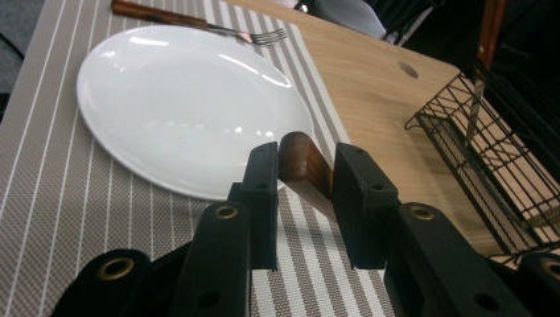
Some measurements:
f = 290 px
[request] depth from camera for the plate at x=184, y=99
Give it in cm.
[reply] ~25.9cm
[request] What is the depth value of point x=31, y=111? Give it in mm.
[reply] ~197mm
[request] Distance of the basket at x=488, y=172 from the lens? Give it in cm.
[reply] ~41.7cm
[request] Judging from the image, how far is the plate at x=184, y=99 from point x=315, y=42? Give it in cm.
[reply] ~27.0cm
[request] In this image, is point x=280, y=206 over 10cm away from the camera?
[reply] Yep
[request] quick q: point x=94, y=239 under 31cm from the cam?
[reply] Yep
